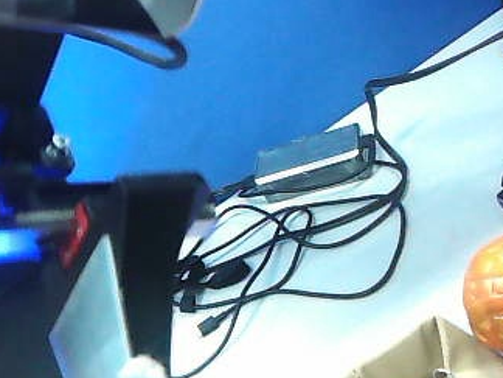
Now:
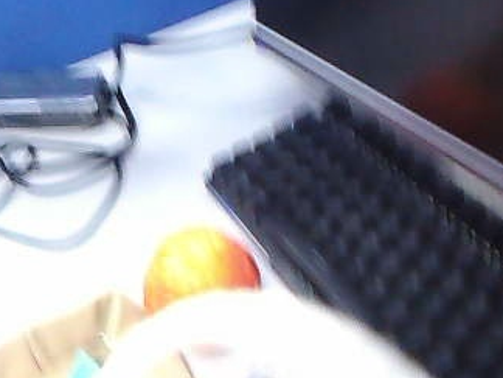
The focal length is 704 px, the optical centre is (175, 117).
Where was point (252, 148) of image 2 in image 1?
out of view
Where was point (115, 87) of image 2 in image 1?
[376, 136]
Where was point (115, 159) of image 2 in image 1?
[393, 200]
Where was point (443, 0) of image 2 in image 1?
out of view
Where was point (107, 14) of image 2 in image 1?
[346, 71]
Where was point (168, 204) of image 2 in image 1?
[464, 232]
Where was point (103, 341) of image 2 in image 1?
[439, 374]
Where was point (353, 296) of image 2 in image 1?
out of view
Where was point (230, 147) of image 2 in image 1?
out of view
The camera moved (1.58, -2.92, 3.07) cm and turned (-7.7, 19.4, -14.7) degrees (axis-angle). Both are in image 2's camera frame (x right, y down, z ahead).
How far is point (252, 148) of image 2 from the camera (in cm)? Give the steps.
Same point in image 1: out of view, so can't triangulate
Depth ≈ 55.5 cm
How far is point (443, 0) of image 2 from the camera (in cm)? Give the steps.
Same point in image 1: out of view, so can't triangulate
Depth ≈ 33.7 cm
